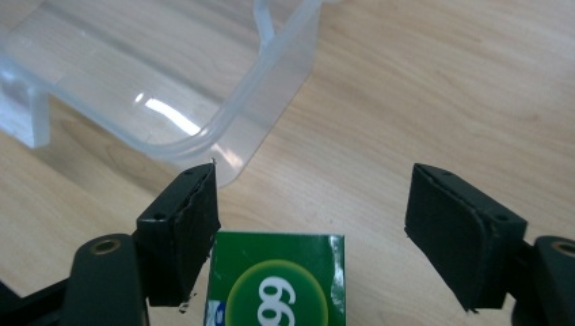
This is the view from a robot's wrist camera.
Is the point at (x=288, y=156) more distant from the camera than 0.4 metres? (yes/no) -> no
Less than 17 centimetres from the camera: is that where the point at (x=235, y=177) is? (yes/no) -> no
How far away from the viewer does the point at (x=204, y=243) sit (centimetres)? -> around 8.5 centimetres
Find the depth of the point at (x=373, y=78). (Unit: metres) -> around 0.291 metres
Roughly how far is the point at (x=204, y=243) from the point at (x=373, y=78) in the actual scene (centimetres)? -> around 25.7 centimetres
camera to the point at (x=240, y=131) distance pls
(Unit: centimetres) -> around 22.4 centimetres
